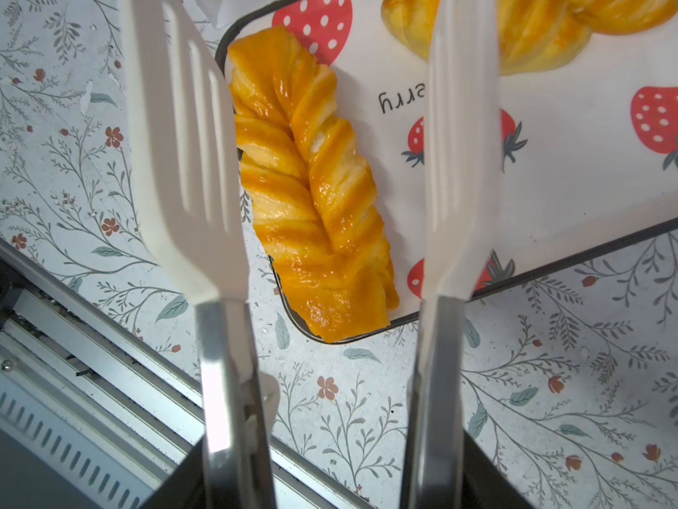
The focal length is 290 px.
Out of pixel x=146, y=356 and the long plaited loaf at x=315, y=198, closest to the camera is the long plaited loaf at x=315, y=198.
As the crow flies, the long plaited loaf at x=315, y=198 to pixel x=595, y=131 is 23 centimetres.
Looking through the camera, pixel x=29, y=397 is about 26 centimetres away.
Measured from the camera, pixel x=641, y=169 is 22 centimetres away.
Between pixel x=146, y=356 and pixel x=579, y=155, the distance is 40 centimetres.
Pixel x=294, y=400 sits 24 centimetres from the camera.
